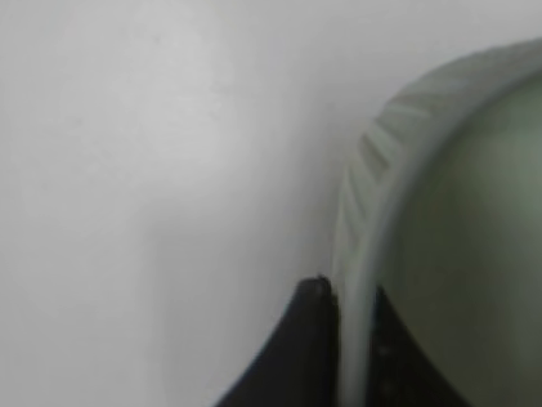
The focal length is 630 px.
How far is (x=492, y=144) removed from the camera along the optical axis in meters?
0.168

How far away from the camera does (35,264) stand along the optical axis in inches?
8.67

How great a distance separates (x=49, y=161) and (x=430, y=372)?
0.164m

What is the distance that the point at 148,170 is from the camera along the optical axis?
0.215m

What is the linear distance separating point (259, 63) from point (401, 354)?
0.139 m

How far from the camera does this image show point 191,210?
0.217 m

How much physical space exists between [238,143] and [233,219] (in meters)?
0.026

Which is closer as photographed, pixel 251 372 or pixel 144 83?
pixel 251 372

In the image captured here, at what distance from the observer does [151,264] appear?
0.220 meters

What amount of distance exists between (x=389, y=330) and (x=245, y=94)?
0.426ft

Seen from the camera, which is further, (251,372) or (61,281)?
(61,281)

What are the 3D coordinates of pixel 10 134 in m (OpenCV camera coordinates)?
(-0.084, -0.023, 0.214)

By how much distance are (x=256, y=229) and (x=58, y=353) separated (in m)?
0.078

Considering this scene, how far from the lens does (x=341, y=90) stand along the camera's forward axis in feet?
0.687

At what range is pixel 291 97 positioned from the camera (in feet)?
0.690

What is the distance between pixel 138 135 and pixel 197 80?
0.088 ft

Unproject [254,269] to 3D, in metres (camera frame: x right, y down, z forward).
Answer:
(-0.006, 0.023, 0.219)

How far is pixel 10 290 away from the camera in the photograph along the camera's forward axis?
0.222 metres

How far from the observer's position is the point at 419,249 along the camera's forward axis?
0.170m

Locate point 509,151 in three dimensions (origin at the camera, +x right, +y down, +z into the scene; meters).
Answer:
(0.065, -0.014, 0.168)
